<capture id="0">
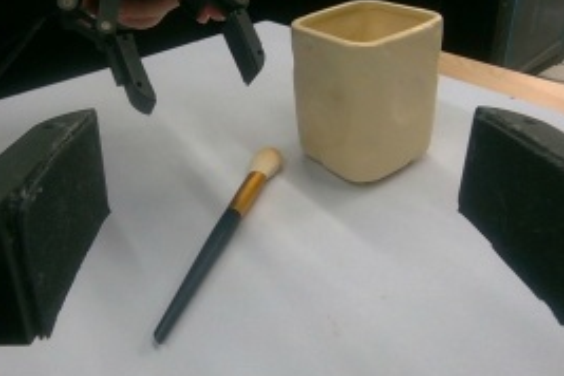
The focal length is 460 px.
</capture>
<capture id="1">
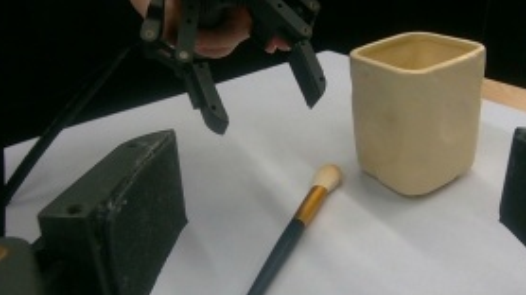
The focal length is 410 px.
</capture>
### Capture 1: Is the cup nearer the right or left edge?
right

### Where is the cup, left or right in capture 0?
right

